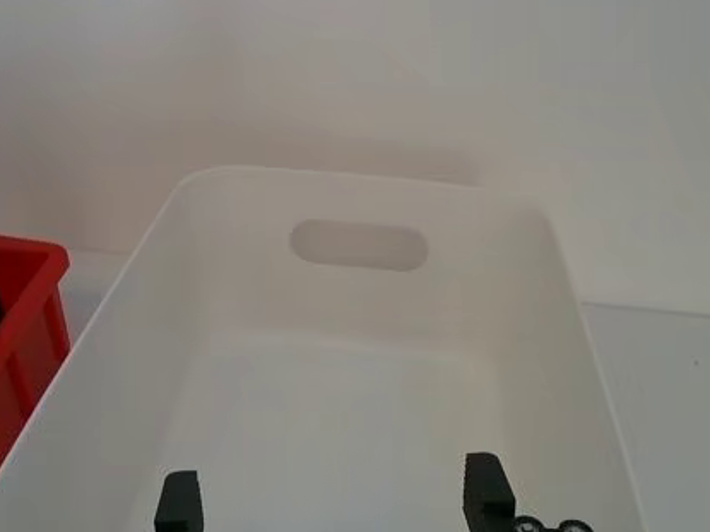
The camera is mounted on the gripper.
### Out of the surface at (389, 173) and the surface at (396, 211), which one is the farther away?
the surface at (389, 173)

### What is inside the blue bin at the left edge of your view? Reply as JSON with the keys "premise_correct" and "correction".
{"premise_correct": false, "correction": "The bin at the left edge is red, not blue, and its contents are mostly out of view."}

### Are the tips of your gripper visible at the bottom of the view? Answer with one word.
Yes

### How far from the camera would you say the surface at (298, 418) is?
approx. 36.6 cm

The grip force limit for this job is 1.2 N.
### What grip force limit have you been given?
My grip force limit is 1.2 N.

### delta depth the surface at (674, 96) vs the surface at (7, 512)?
approx. 19.2 cm

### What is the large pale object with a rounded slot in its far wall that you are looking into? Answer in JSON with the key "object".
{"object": "white plastic bin"}

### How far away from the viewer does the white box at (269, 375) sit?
approx. 39.0 cm

